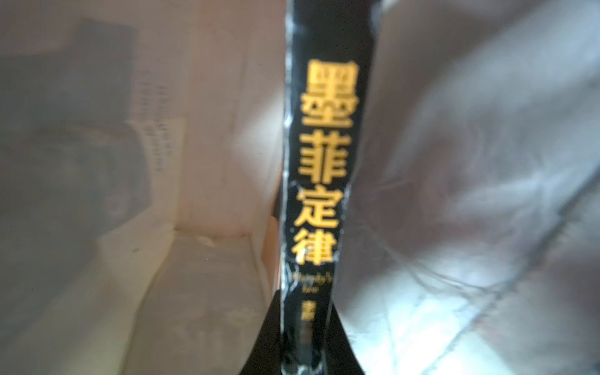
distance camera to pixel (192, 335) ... 8 inches
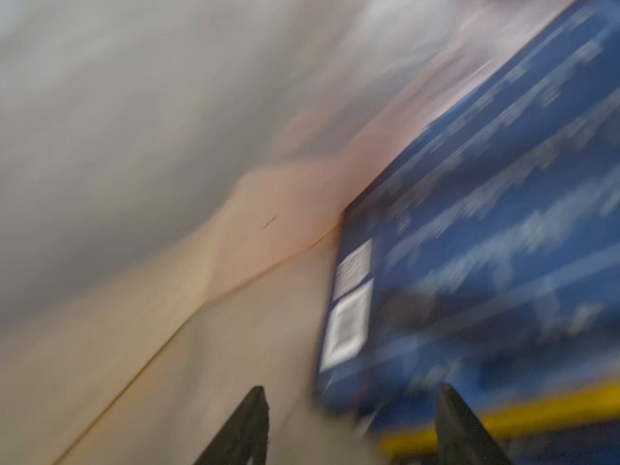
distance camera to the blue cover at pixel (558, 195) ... 4 inches
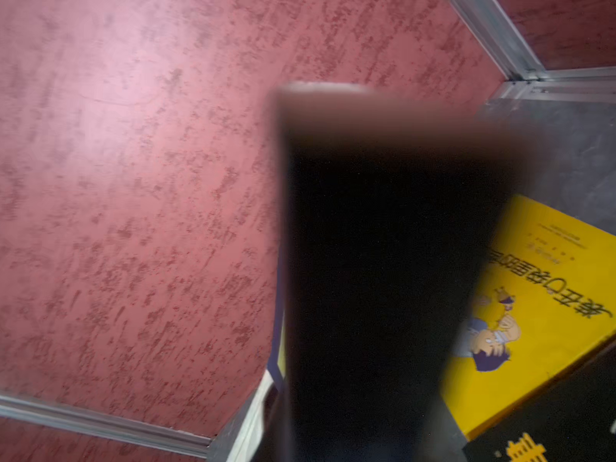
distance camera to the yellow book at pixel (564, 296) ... 9 inches
